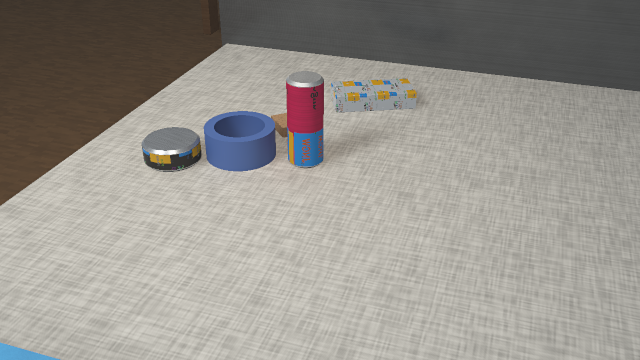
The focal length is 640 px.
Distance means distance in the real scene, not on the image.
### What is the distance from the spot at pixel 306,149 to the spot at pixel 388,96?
0.251 m.

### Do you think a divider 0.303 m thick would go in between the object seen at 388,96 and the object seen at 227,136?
No.

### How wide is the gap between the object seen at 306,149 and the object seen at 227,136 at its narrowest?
0.022 m.

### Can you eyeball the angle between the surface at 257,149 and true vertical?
0°.

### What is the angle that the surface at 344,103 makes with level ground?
90°.

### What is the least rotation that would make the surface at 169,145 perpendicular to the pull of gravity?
1°.

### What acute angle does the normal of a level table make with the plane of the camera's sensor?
31°.

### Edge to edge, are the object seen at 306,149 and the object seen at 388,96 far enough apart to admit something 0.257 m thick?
No.

